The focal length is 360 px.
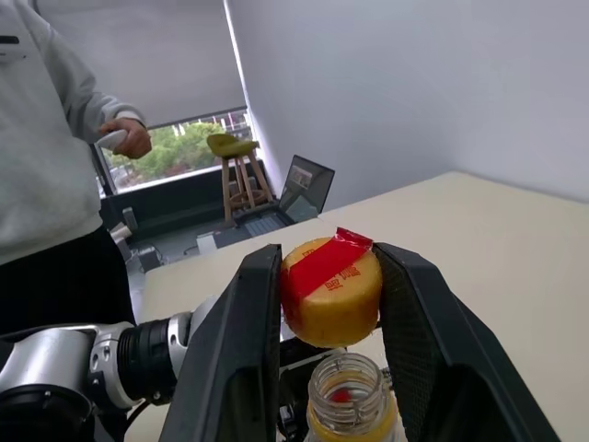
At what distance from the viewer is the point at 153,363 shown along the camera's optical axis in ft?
0.847

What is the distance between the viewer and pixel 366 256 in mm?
94

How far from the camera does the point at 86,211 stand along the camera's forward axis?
0.743 m

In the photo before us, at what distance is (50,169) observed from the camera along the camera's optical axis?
2.217 feet

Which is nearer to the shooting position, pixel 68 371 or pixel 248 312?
pixel 248 312

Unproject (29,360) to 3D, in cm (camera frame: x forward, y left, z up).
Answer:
(24.7, 18.0, -9.6)

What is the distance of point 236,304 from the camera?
68 millimetres

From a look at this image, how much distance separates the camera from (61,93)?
0.768 m

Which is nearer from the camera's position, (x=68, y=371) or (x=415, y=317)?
(x=415, y=317)

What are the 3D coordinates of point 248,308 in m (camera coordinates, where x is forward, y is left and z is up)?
(0.068, 0.008, -0.016)

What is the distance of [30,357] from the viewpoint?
0.249 m

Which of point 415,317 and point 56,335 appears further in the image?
point 56,335

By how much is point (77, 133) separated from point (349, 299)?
2.933ft

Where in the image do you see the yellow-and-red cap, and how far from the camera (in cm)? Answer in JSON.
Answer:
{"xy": [329, 293], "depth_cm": 8.5}

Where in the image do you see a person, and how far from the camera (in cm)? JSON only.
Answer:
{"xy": [45, 184], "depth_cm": 66.0}

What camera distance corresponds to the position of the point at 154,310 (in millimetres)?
638

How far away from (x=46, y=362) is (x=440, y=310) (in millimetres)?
280

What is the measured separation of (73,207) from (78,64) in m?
0.327

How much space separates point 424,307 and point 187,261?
77.4 cm
